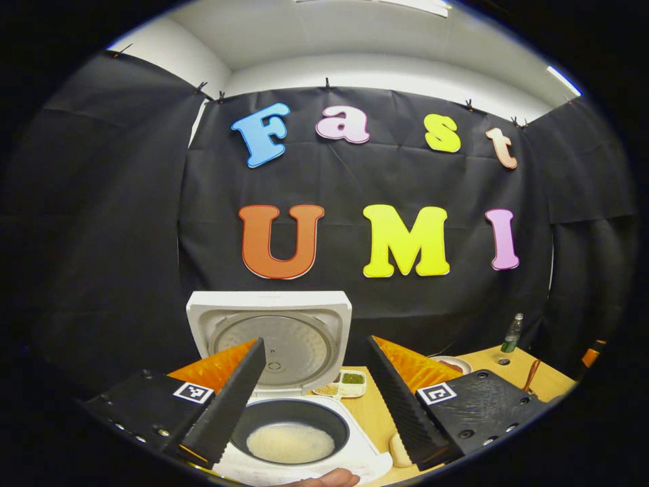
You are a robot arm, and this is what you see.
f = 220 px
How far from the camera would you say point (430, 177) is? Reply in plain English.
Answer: I'd say 719 mm.
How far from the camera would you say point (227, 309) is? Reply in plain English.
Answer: I'd say 229 mm.
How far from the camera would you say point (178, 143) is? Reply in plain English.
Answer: I'd say 645 mm.
